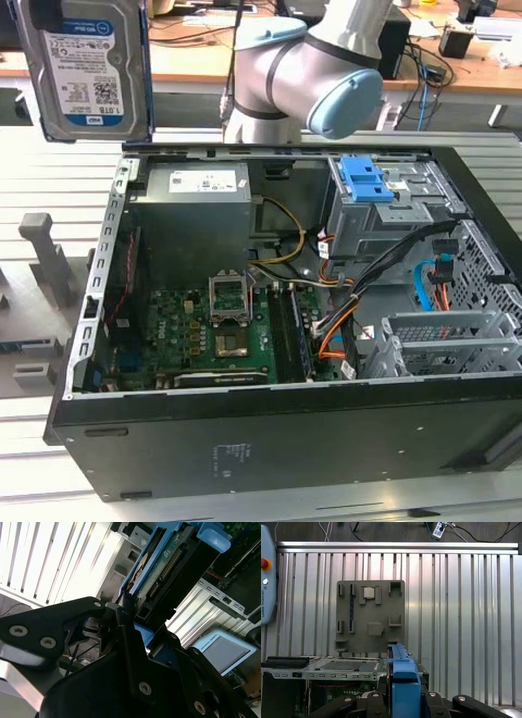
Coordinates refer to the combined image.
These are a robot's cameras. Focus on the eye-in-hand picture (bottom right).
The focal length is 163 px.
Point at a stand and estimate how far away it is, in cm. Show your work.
Position in the image: (370, 615)
Edge pixels: (370, 580), (370, 652)
Span in pixels = 652 - 580 = 72 px
Physical span ≈ 21.8 cm
Distance from the camera = focal length × physical span / span in pixels = 163 × 21.8 / 72 = 49.4 cm
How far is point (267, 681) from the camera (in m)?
0.34
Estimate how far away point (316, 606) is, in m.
0.50
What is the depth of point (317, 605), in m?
0.51
